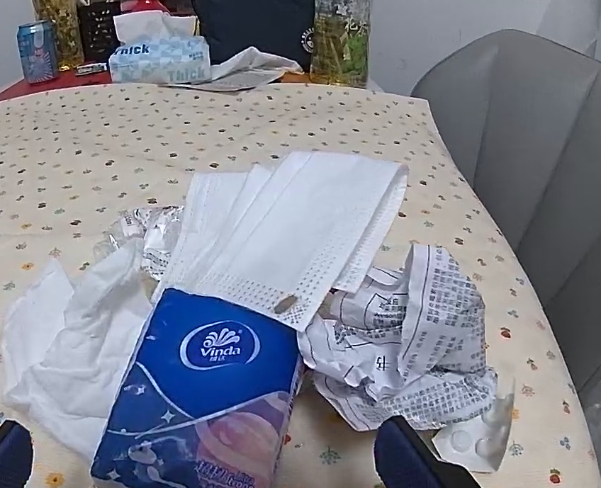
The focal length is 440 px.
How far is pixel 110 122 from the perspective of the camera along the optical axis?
43.7 centimetres

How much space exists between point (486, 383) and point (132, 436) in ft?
0.416

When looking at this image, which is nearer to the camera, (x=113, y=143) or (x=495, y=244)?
(x=495, y=244)

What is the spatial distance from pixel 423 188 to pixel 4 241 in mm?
329

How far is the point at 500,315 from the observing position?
239 millimetres

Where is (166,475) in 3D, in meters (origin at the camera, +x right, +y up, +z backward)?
(-0.036, -0.065, -0.105)

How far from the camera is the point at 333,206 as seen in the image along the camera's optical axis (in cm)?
17.7

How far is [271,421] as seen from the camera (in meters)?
0.127

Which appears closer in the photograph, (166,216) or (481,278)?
(166,216)

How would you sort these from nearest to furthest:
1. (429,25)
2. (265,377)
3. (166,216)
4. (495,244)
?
(265,377)
(166,216)
(495,244)
(429,25)

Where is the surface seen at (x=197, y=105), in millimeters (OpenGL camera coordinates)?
(-115, 166, -489)

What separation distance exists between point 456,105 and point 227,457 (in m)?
0.647

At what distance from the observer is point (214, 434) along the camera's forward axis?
115mm

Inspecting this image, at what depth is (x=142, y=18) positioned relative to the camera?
52.7cm

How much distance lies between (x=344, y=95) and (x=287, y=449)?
483 mm

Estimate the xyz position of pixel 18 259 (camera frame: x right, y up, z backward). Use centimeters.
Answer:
(-17.5, -0.6, -23.2)

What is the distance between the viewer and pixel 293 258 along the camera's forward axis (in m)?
0.163

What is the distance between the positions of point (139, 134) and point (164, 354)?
1.084ft

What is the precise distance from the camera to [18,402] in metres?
0.131

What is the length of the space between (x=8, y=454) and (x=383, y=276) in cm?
13.3

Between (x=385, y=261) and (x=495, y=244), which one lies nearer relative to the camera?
(x=385, y=261)

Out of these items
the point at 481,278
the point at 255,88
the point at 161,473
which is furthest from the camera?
the point at 255,88

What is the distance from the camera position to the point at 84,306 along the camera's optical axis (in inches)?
5.69
